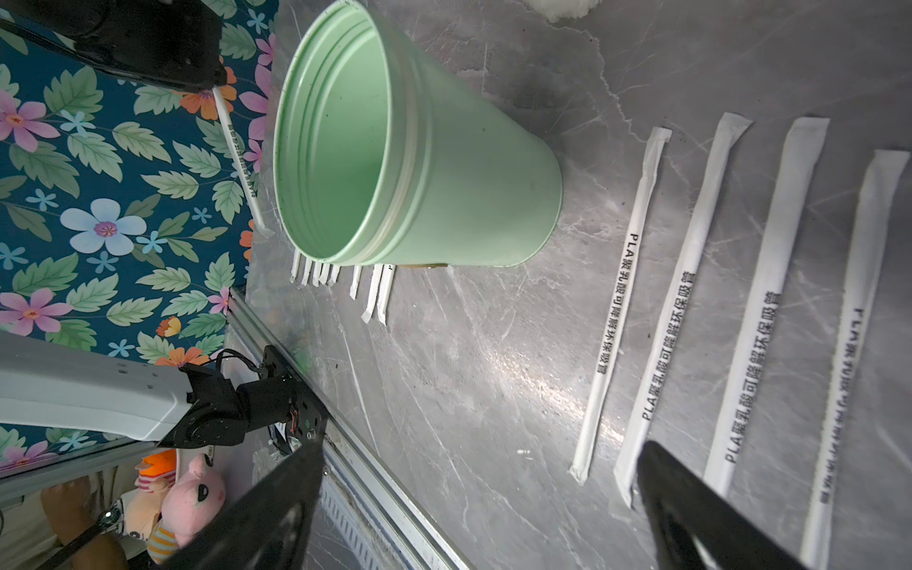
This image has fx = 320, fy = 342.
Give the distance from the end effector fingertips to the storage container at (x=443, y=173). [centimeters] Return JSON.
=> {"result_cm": 10.4}
